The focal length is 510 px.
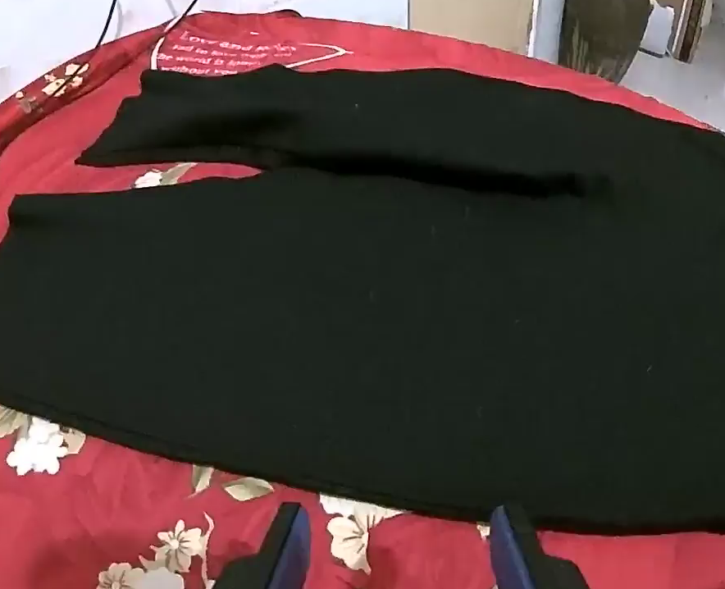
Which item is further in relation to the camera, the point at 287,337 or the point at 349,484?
the point at 287,337

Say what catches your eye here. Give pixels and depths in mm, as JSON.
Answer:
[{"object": "brown jar", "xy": [606, 16], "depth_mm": 1536}]

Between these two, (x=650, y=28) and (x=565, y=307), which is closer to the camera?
(x=565, y=307)

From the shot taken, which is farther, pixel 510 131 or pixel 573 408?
pixel 510 131

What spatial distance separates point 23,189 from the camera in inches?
13.69

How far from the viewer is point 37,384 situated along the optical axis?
8.85 inches

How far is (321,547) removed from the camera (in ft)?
0.563

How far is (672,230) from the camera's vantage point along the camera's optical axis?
26.3cm

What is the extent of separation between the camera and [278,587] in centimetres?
8.2

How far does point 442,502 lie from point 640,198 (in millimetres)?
230

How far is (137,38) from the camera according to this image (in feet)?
1.562

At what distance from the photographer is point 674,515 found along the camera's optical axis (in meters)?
0.159

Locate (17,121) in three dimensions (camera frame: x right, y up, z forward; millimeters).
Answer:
(-339, 187, 395)

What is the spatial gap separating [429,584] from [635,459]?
0.099m

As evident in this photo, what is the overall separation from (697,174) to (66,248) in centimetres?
44.3

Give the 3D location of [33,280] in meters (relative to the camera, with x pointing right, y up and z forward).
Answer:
(-0.212, 0.018, 0.276)

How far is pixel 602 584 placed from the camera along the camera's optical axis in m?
0.152

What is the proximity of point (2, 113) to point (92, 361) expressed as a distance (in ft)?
1.153
